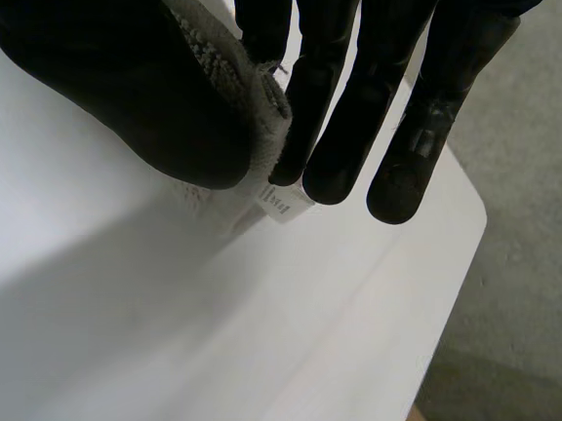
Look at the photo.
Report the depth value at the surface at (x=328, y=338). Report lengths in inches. Estimated at 14.4 in.
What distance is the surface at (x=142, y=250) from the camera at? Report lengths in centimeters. Somewhere near 27.7 cm.
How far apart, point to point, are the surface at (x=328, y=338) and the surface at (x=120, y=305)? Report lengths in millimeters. ~196 mm
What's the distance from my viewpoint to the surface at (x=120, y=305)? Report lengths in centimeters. About 25.8 cm.
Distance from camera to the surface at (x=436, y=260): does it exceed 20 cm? yes
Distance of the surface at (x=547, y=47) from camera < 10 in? no
